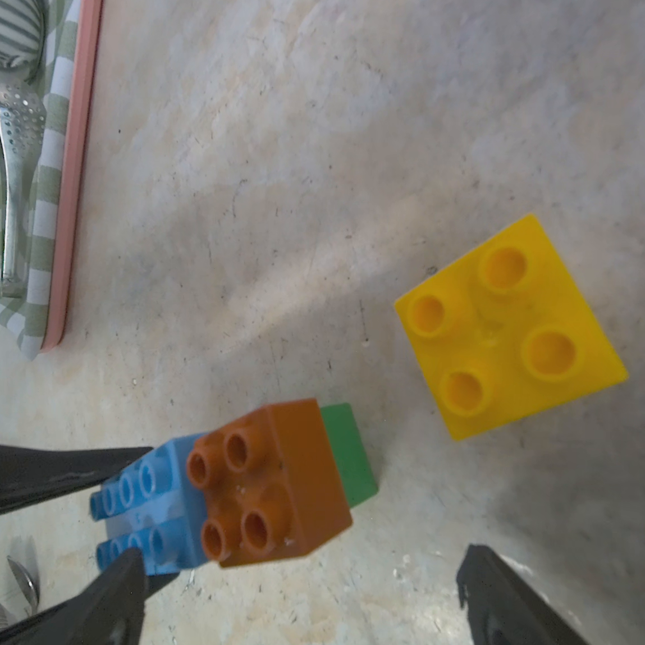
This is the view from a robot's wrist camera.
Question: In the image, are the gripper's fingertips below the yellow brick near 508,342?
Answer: yes

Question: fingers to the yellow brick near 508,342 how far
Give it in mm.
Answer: 67

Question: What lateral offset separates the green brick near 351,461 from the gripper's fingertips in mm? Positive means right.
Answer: +13

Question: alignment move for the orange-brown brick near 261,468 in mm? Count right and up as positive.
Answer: -11, +26

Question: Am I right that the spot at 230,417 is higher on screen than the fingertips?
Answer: yes

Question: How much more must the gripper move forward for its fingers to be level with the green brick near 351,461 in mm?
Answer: 30

